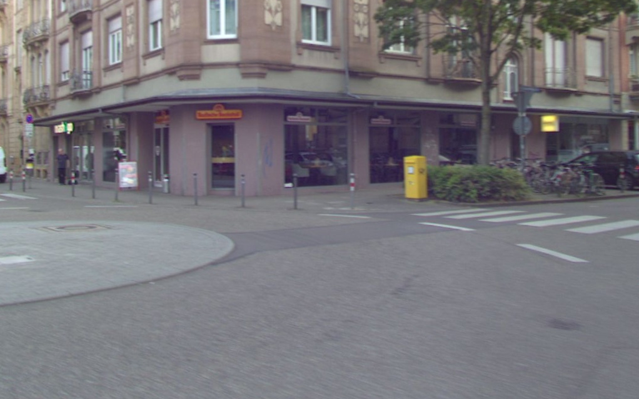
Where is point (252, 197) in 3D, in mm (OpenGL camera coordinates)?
(-2202, 62, -20119)

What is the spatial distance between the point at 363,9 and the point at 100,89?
12.0m

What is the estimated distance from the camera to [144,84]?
22754 mm

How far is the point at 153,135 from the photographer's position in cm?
2370

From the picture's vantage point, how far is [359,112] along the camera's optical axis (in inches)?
869

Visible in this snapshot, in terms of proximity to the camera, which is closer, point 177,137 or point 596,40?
point 177,137

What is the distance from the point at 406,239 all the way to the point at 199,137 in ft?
37.0

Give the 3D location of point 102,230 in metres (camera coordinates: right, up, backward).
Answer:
(-3.86, -0.53, -10.93)

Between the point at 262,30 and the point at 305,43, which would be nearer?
the point at 262,30

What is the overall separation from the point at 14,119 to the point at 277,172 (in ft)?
86.8

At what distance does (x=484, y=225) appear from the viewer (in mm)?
12823

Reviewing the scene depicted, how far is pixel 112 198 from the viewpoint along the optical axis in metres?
20.7

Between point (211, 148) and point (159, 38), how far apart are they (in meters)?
5.00

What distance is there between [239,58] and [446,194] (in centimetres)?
772

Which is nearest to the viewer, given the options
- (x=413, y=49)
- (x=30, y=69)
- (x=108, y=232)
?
(x=108, y=232)

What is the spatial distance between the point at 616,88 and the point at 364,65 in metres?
18.2

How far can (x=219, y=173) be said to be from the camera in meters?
25.7

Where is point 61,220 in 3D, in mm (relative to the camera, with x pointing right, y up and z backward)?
(-5846, -466, -13849)

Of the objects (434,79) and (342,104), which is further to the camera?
(434,79)

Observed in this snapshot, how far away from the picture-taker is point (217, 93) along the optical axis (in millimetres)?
20101

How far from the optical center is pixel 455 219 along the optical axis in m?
14.0

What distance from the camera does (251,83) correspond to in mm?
19976

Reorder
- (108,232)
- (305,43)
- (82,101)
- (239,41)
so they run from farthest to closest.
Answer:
(82,101)
(305,43)
(239,41)
(108,232)
